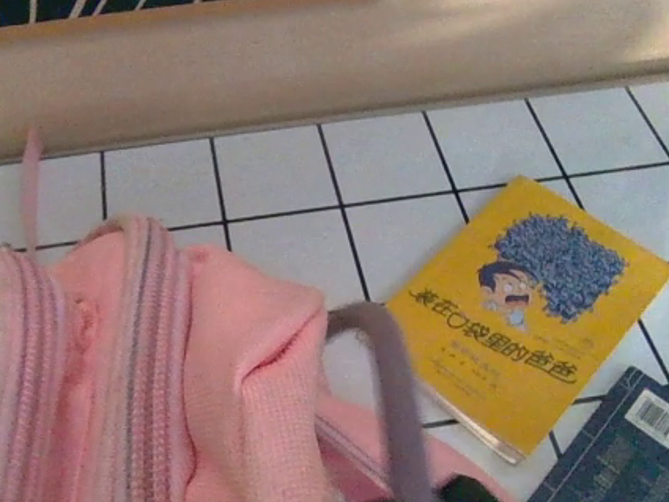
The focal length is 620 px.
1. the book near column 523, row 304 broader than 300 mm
No
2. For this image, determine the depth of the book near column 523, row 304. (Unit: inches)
Approx. 18.2 in
